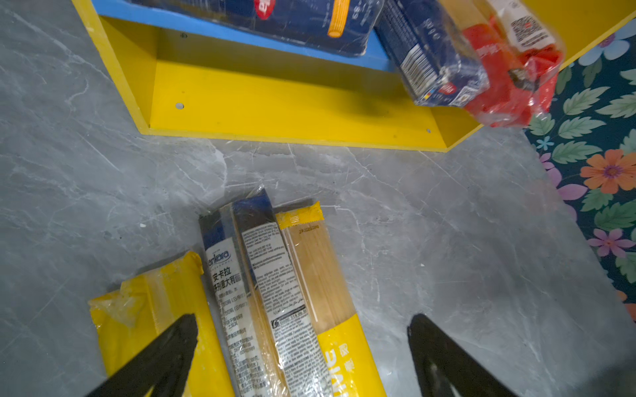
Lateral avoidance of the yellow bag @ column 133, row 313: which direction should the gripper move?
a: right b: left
a
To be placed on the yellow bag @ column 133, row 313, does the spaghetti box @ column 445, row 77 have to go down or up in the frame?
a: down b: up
a
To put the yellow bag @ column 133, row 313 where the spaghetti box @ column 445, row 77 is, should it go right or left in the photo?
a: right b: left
a
